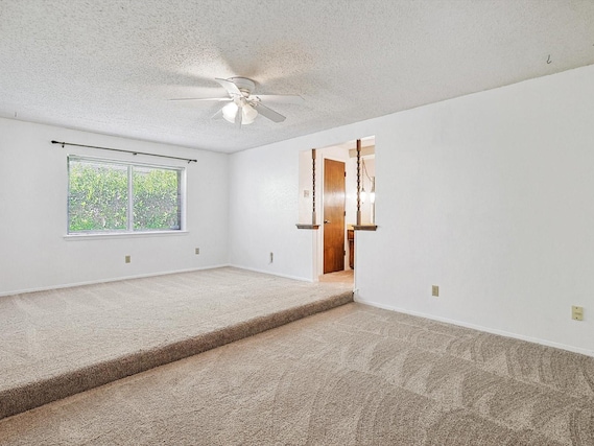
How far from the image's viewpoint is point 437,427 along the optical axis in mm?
1810

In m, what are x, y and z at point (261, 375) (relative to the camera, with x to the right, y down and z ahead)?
(-0.26, 1.10, 2.38)

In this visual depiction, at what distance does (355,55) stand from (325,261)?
3783 millimetres

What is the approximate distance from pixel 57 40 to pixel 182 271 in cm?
420

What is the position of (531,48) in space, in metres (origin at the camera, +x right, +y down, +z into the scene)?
(1.72, -1.28, 2.40)

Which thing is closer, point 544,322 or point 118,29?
point 118,29

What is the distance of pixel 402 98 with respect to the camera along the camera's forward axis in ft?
11.2

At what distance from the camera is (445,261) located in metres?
3.49

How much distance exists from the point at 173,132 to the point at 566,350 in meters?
5.15

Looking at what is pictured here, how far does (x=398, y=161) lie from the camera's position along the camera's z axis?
3879 mm

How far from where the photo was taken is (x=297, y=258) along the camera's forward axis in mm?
5234

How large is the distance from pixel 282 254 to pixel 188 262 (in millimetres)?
1831

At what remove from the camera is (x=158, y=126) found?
178 inches

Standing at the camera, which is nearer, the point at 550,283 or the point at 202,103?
the point at 550,283

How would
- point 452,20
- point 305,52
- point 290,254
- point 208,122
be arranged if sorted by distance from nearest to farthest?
point 452,20
point 305,52
point 208,122
point 290,254

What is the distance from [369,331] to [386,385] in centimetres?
101

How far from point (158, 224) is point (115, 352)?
142 inches

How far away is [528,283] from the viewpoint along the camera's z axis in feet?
9.67

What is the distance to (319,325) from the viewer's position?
3.45 meters

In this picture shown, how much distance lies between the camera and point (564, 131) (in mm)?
2761

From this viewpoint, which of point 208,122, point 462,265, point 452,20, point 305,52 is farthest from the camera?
point 208,122

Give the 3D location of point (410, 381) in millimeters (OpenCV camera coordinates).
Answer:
(794, 1107, 2285)
